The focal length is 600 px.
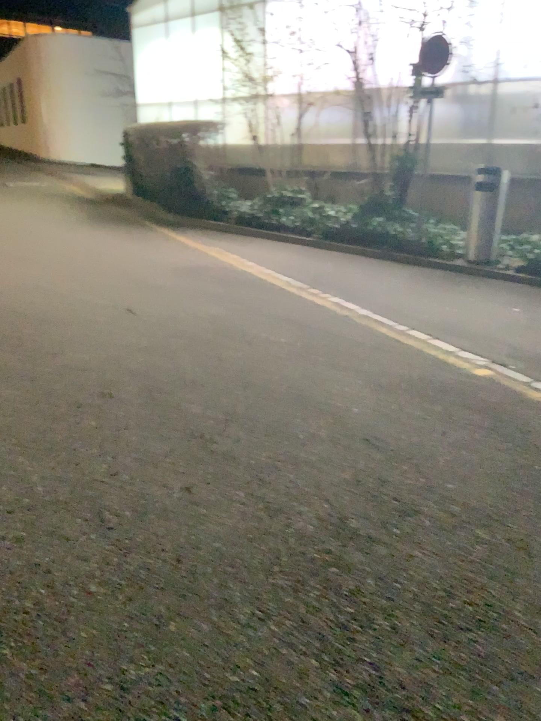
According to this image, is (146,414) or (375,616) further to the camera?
(146,414)

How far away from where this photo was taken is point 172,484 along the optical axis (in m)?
2.62

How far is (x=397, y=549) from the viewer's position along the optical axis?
2270 mm

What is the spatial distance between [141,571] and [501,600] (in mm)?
1236

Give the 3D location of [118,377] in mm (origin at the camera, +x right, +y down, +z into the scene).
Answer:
(-933, 154, 3711)

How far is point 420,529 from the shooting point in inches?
94.1

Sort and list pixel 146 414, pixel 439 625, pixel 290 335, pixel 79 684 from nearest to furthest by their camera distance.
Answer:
pixel 79 684, pixel 439 625, pixel 146 414, pixel 290 335

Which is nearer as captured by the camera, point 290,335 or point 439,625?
point 439,625

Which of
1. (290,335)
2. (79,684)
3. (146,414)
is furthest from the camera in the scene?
(290,335)

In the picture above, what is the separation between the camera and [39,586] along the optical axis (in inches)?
79.5

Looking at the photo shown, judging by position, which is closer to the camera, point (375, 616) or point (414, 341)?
point (375, 616)

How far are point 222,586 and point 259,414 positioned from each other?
4.43 feet

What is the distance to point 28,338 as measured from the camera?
4.28 m

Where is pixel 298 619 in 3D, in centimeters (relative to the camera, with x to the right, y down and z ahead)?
(9, 85, 191)

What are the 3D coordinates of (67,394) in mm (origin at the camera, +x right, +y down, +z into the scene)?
(-1161, 240, 3455)

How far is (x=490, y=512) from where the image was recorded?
2.52 metres

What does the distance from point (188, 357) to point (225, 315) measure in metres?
0.95

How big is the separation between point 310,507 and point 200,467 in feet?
1.86

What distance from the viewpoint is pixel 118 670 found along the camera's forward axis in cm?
172

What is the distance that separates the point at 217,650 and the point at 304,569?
467 mm

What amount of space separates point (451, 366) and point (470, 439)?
1.09 metres

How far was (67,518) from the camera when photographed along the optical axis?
2.37m

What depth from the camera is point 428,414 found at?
3.42m
